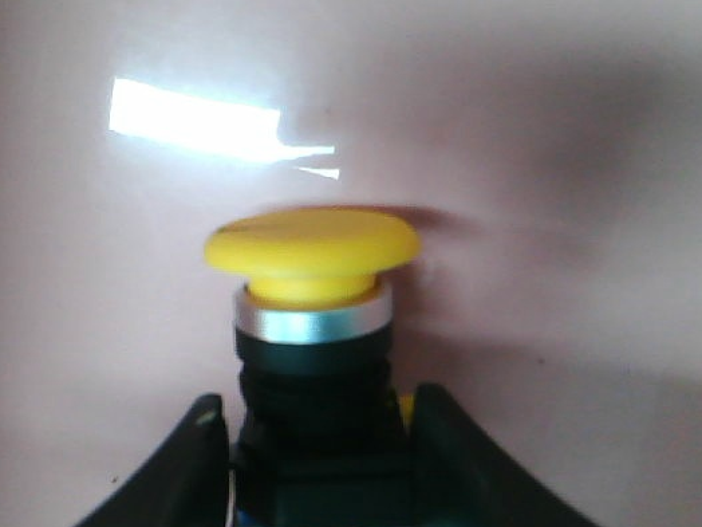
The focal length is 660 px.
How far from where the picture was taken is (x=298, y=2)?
12.7 cm

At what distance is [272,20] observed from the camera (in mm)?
127

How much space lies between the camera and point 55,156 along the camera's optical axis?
0.133 m

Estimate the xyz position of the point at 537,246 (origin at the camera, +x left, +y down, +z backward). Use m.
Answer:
(-0.038, -0.004, -0.136)

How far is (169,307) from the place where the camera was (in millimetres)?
139

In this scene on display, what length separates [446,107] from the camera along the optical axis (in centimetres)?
13.0

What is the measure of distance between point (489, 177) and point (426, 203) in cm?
1.3

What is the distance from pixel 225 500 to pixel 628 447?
8.9 cm

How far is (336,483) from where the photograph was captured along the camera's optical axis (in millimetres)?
111

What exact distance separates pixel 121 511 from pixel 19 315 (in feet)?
0.261

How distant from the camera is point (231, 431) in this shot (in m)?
0.143

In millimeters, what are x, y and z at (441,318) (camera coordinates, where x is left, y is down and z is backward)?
(-19, 11, -139)

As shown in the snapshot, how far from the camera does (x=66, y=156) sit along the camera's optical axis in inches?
5.23

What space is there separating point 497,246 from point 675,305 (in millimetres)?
38

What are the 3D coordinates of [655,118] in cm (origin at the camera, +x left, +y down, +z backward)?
(-5.8, -2.8, -13.1)

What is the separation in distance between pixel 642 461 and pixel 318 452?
0.076 metres

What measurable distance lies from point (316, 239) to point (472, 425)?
38 mm

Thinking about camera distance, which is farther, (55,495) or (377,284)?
(55,495)

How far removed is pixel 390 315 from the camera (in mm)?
118

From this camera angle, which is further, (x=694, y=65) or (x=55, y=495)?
(x=55, y=495)
